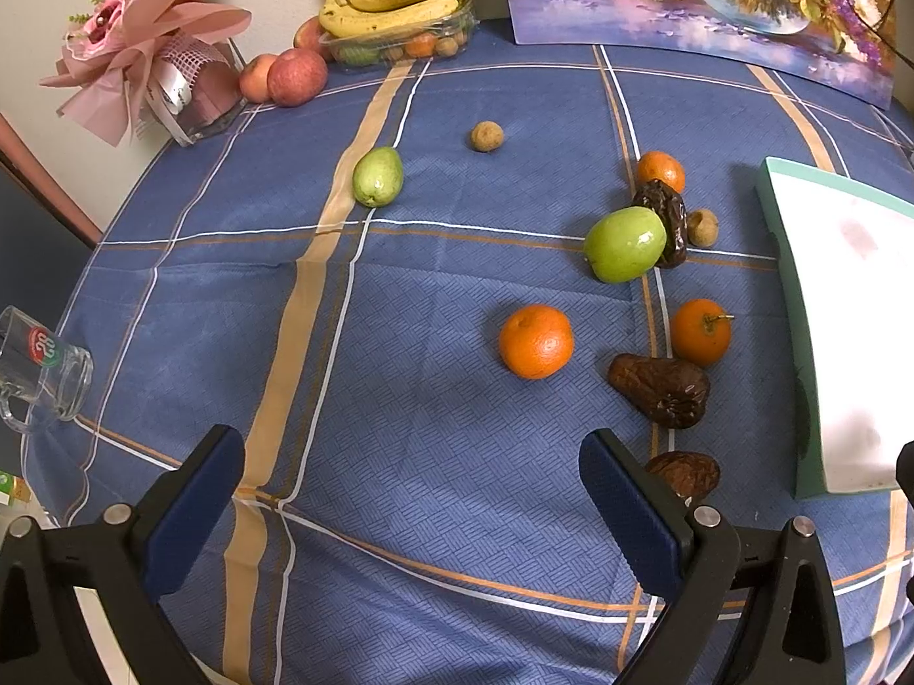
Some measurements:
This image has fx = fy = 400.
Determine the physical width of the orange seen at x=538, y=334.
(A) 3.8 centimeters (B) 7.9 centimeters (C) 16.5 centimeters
A

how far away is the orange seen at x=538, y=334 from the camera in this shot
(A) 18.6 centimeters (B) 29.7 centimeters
A

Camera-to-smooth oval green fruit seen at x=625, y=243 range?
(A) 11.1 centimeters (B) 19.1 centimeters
B

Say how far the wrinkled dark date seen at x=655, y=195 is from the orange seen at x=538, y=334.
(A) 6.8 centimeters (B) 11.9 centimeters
B

